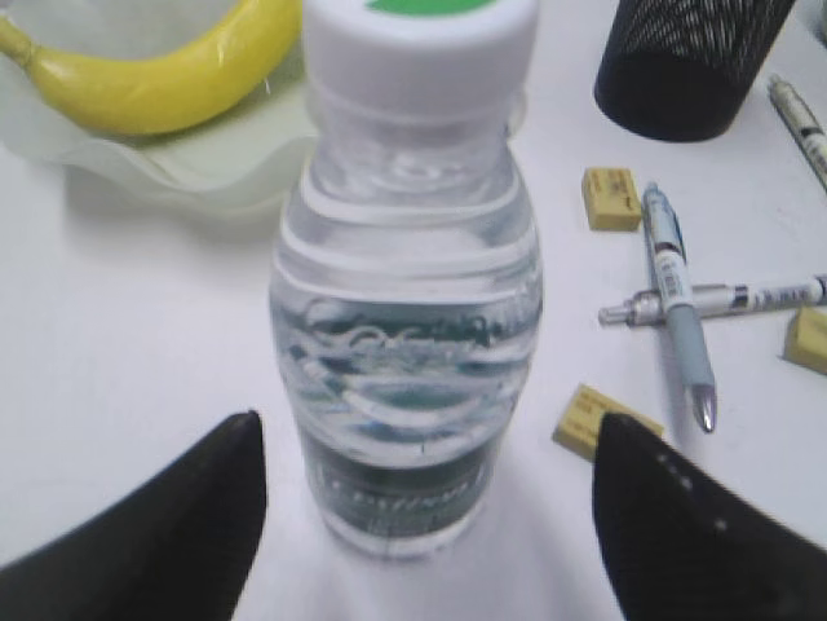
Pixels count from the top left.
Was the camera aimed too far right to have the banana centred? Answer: yes
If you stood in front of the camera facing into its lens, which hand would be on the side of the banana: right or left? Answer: right
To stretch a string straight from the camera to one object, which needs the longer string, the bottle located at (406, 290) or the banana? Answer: the banana
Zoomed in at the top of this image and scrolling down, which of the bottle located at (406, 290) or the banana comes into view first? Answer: the banana
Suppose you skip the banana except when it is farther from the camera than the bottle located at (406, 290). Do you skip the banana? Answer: no
